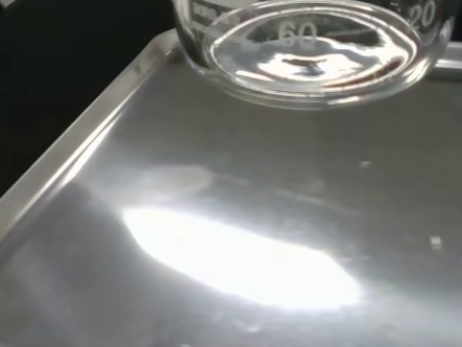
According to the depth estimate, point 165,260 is 18.7 cm from the camera.
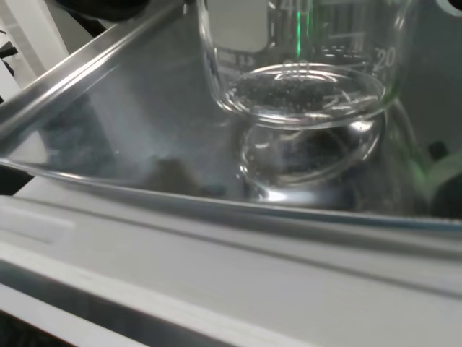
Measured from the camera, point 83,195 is 14.3 cm away.
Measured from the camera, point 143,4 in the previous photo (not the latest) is 47.4 cm away.
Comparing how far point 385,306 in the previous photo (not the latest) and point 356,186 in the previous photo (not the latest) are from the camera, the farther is point 356,186 in the previous photo (not the latest).
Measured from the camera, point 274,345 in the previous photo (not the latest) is 16.1 cm away.
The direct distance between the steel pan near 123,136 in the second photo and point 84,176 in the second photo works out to 2.0 cm.
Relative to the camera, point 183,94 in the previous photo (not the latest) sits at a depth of 24.8 cm.
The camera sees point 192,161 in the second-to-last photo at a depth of 21.8 cm.
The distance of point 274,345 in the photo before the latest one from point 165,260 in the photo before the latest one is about 4.3 cm.
